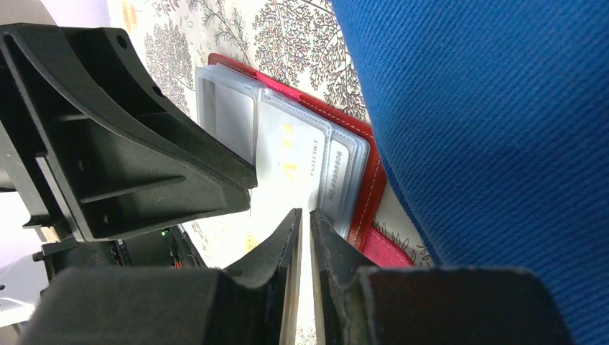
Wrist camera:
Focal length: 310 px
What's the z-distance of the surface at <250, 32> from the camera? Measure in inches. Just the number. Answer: 7.0
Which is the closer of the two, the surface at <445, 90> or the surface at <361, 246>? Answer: surface at <445, 90>
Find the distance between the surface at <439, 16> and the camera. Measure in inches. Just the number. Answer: 2.6
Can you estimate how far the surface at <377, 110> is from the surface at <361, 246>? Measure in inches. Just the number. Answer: 2.9
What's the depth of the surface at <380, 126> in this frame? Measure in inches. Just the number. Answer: 3.5
